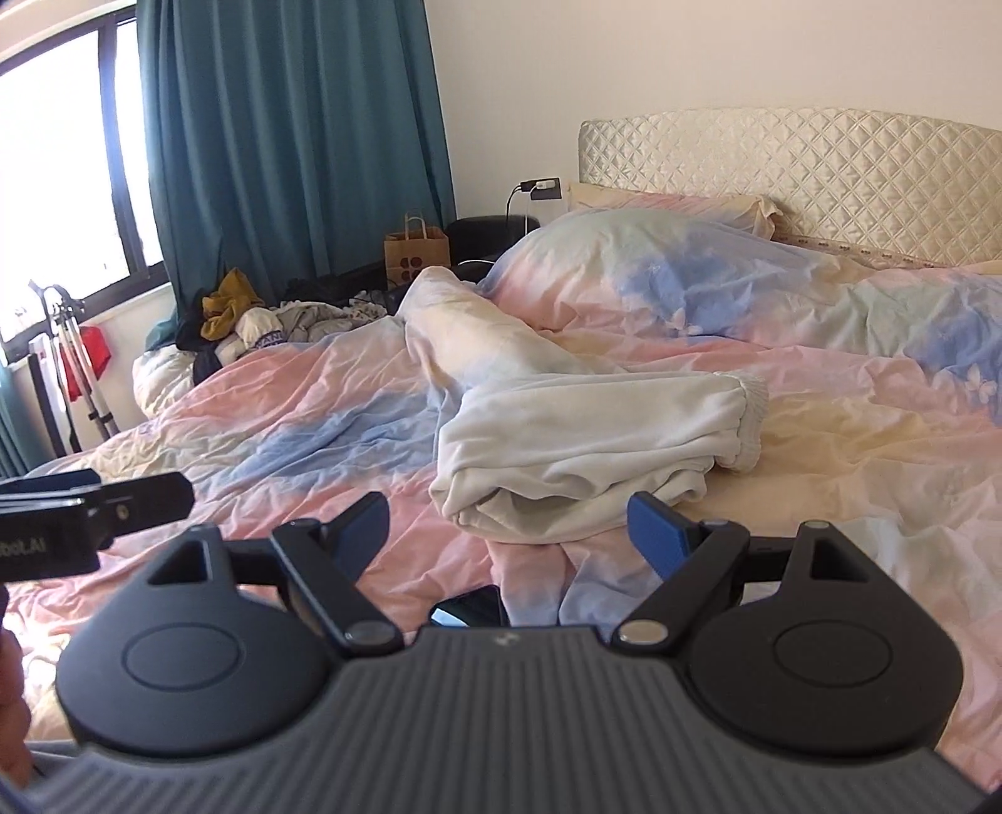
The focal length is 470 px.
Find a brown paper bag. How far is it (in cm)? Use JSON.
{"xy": [408, 250], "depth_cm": 184.5}
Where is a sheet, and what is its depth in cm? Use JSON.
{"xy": [882, 439], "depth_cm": 43.1}
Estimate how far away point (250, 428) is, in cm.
70.9
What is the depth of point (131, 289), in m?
1.458
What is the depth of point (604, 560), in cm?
28.8
